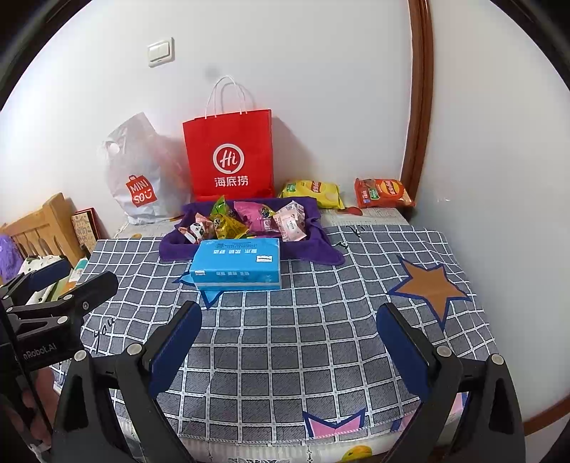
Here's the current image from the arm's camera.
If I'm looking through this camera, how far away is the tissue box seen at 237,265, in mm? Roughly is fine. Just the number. 374
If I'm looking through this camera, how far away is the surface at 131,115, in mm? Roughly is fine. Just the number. 469
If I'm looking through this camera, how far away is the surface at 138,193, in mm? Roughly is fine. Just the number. 529
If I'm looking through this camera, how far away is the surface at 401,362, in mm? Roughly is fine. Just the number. 75
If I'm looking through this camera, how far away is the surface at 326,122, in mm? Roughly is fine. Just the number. 591
